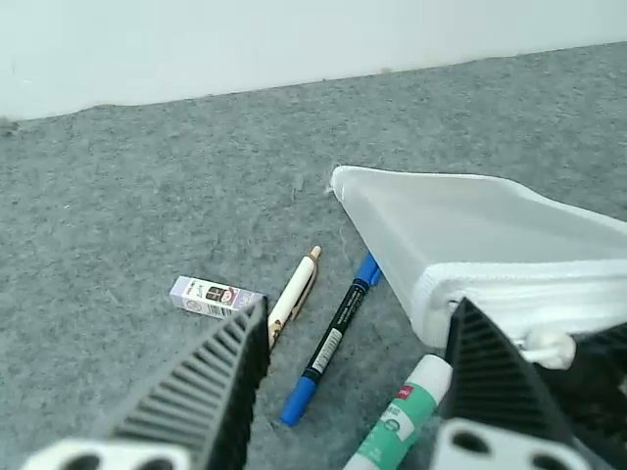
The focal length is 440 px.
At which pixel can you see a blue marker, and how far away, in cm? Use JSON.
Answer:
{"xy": [327, 349], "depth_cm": 24.5}

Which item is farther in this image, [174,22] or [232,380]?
[174,22]

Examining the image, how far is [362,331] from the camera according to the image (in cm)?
25.4

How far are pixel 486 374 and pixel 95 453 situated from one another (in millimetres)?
73

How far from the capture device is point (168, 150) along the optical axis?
367 millimetres

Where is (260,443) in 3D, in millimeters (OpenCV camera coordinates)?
(-26, 102, 222)

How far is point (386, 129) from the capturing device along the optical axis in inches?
14.38

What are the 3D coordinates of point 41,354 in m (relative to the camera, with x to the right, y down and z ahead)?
(-0.157, 0.067, 0.256)

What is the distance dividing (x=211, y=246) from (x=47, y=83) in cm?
29.7

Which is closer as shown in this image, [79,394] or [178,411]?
[178,411]

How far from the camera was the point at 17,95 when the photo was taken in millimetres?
448

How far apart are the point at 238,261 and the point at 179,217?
0.062 meters

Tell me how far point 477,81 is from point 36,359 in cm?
40.0

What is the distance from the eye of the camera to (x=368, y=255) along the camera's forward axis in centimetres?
28.6

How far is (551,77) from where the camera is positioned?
0.400m

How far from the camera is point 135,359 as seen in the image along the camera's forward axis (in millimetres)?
253

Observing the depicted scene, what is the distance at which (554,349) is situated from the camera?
13.4 cm

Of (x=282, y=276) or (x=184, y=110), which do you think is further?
(x=184, y=110)
